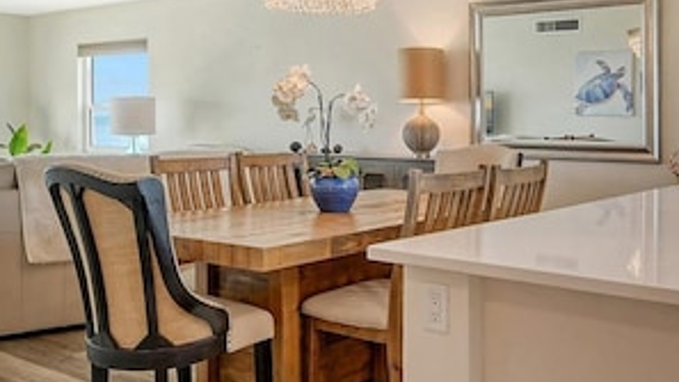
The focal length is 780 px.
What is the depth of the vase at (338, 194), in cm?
342.0
